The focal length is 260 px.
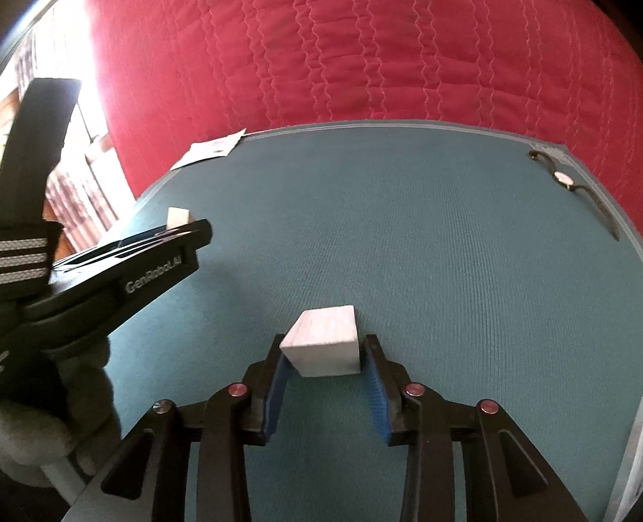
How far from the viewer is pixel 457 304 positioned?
0.132 metres

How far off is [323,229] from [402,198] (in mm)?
76

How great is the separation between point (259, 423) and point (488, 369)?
112mm

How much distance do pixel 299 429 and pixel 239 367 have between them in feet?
0.163

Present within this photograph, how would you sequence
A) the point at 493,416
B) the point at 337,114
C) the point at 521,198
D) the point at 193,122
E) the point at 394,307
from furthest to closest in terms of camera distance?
the point at 193,122, the point at 337,114, the point at 521,198, the point at 394,307, the point at 493,416

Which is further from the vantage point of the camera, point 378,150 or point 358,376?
point 378,150

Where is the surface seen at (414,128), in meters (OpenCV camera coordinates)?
(0.143, -0.208, 0.340)

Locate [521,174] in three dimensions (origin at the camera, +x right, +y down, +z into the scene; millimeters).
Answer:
(235, -106, 220)

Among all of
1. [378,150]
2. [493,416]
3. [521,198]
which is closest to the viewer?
[493,416]

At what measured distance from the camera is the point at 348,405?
0.106 meters

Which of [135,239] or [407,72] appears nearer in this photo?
[135,239]

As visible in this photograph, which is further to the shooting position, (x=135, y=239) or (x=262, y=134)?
(x=262, y=134)

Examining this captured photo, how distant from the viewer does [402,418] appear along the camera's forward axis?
0.062 m

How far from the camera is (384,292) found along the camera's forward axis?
0.148 metres

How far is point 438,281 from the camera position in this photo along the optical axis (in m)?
0.146

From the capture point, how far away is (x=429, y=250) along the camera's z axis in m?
0.166

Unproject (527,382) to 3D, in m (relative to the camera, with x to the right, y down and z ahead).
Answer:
(0.107, 0.061, 0.089)

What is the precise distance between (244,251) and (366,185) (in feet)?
0.425

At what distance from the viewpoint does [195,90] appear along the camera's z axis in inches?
16.76

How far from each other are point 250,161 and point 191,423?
1.146 ft

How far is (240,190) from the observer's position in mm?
280

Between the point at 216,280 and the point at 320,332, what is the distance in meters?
0.114

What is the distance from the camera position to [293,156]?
0.319m
